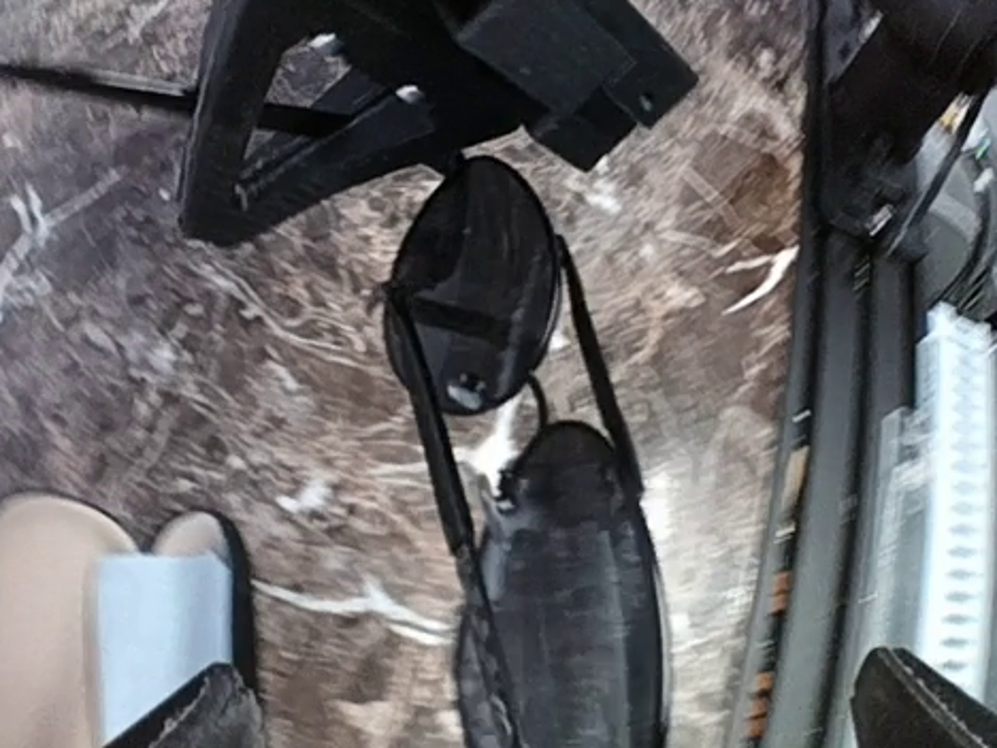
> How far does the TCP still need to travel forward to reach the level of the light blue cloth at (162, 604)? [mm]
86
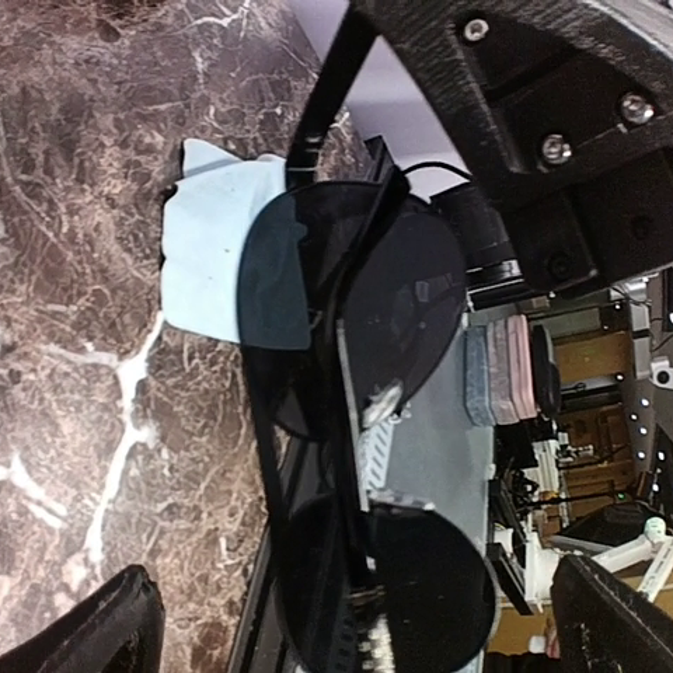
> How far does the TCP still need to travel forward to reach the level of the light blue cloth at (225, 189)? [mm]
203
